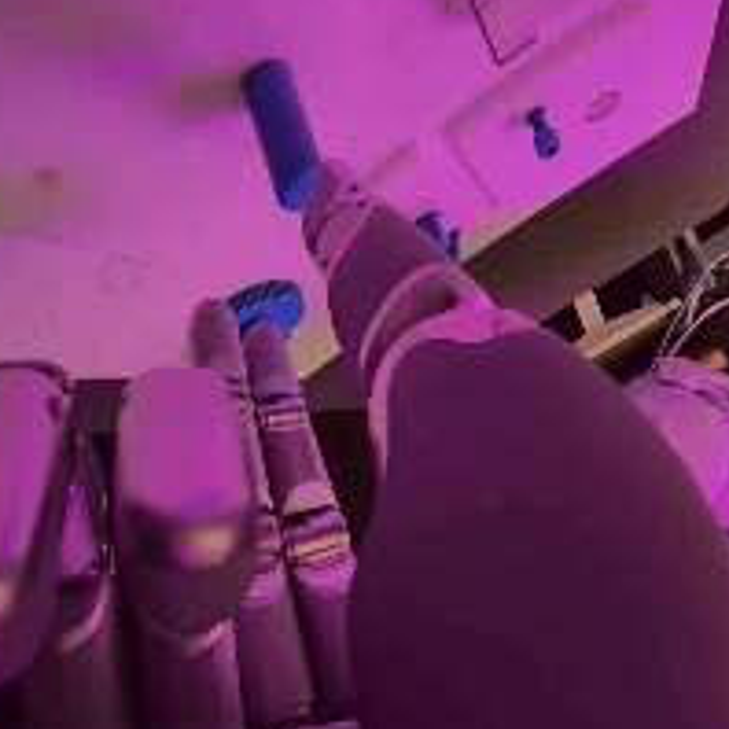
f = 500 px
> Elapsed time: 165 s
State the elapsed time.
165 s
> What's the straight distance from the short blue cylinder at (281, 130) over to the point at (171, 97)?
approx. 0.041 m
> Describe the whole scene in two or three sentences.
A robotic hand with jointed fingers reaches toward a pale surface lit in pink and purple. Several blue objects are on the surface, including a plain cylinder, a ridged round piece and a small knobbed piece. Beyond the edge of the surface there is a dark area with some pale cables.
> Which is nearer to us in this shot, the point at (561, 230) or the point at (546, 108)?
the point at (546, 108)
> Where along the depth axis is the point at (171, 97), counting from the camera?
approx. 0.145 m
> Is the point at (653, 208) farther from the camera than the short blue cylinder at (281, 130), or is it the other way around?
the point at (653, 208)
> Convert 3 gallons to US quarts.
Three US gallons equal 12 US quarts.
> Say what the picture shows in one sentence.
The picture shows a close view of a robotic hand near several blue objects on a surface under pink-purple light.
